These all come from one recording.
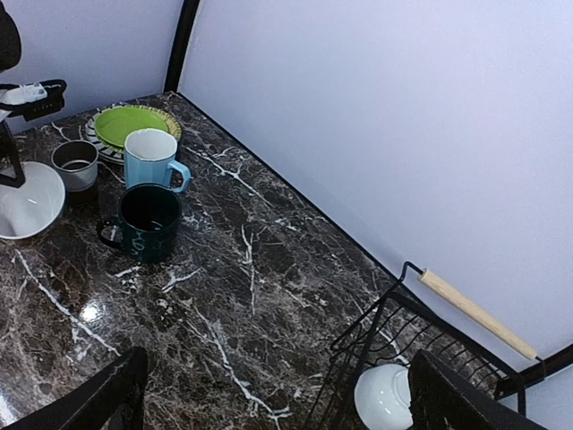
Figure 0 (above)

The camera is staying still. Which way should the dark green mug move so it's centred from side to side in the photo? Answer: right
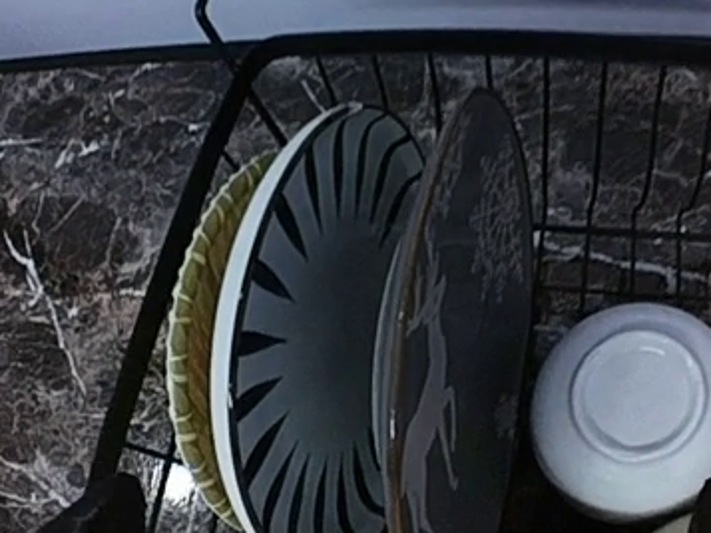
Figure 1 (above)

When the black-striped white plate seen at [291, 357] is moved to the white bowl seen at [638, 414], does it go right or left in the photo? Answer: right
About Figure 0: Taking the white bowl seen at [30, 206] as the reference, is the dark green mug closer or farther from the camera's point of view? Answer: farther
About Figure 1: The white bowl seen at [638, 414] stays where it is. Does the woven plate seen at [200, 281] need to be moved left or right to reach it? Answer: right
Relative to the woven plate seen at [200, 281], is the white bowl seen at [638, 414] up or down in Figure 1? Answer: down
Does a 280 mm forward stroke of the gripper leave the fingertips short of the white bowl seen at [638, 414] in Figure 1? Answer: no
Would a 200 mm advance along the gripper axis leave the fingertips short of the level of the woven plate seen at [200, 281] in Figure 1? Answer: no
